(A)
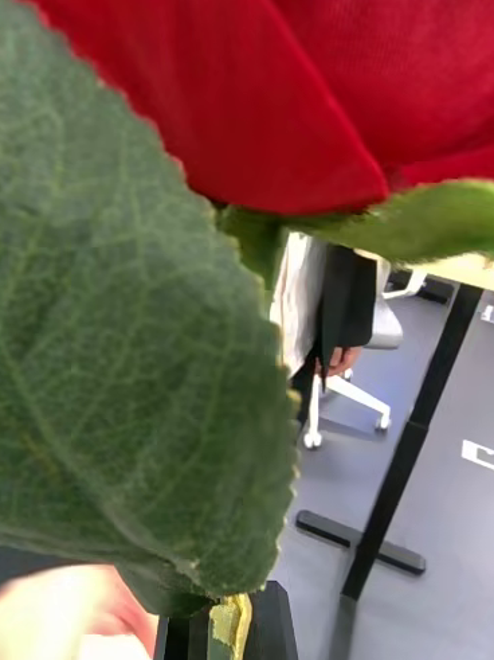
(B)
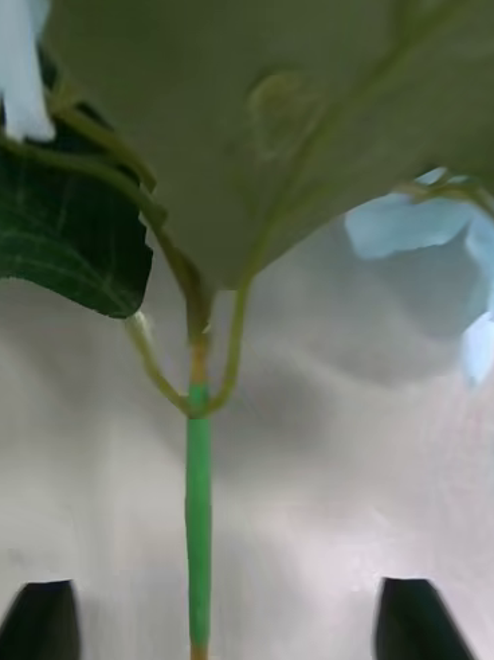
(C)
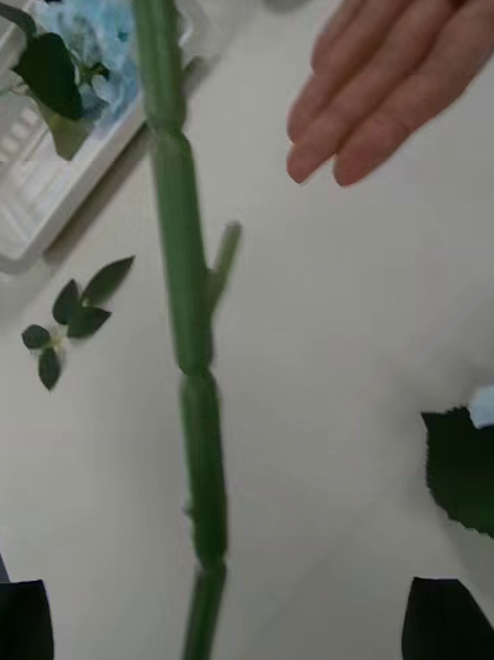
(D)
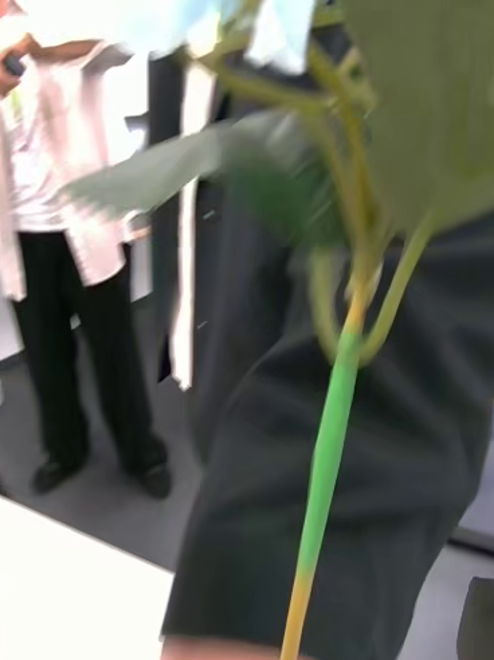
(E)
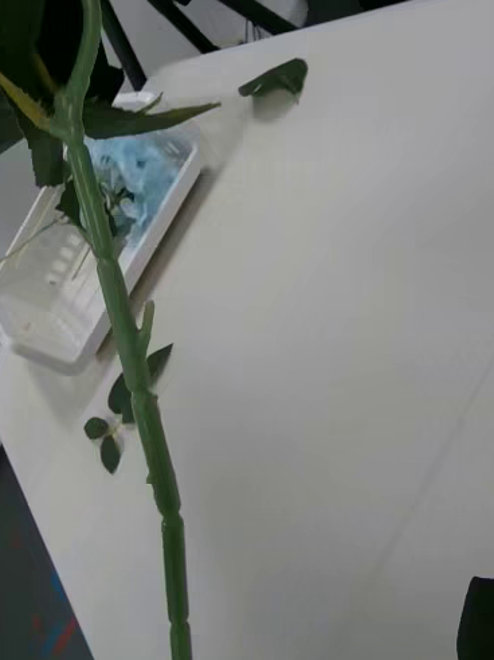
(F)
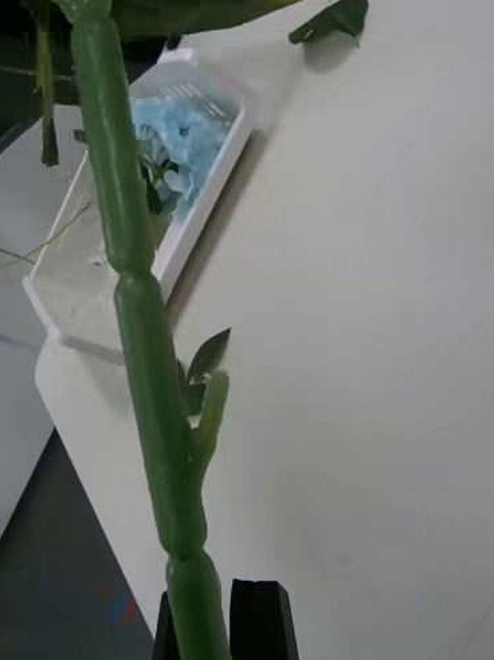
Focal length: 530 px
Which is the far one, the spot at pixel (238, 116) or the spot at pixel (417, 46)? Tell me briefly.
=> Looks like the spot at pixel (238, 116).
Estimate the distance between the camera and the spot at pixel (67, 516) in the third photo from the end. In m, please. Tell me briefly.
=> Looks like 1.6 m.
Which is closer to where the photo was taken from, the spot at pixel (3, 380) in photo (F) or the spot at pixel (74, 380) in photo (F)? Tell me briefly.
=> The spot at pixel (74, 380) in photo (F).
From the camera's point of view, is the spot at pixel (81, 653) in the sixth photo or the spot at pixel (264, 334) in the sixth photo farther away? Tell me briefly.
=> Probably the spot at pixel (81, 653) in the sixth photo.
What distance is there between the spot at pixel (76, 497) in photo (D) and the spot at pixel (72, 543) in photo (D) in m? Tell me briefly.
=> approx 1.2 m
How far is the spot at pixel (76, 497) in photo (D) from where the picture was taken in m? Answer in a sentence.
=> The camera is 1.7 m from the spot at pixel (76, 497) in photo (D).
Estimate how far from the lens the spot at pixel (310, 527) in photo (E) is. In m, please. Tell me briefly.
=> Maybe 0.4 m.
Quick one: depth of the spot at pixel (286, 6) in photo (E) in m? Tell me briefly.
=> Looks like 2.2 m.
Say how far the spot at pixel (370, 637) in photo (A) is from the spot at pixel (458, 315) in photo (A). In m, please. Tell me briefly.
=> About 0.9 m.
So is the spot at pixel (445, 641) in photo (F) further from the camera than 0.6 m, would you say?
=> no
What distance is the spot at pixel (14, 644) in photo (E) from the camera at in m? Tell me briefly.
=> Estimated at 2.0 m.
